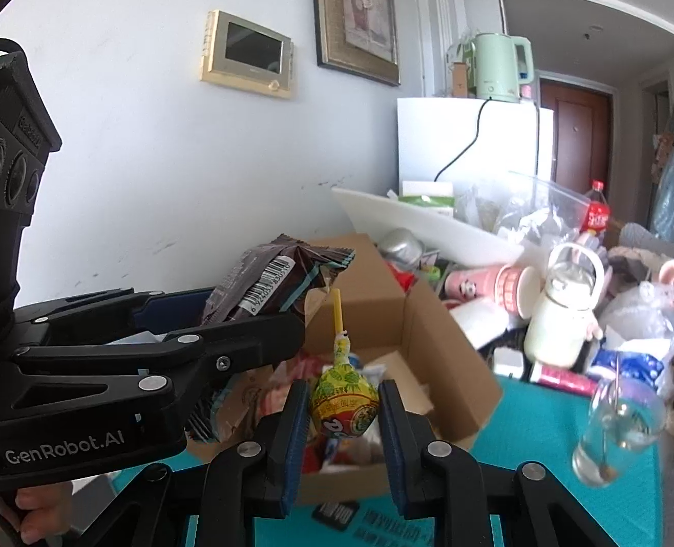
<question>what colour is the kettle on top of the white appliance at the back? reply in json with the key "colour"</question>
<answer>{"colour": "light green"}</answer>
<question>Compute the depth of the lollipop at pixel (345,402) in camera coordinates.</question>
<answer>Approximately 99 millimetres</answer>
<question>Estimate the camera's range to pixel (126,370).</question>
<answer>Approximately 69 millimetres</answer>
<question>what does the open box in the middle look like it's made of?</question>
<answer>brown cardboard</answer>
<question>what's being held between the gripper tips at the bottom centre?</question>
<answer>a wrapped lollipop</answer>
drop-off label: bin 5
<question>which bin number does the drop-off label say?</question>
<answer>the label says bin 5.</answer>
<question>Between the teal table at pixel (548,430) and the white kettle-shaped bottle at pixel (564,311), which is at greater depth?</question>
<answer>The white kettle-shaped bottle</answer>
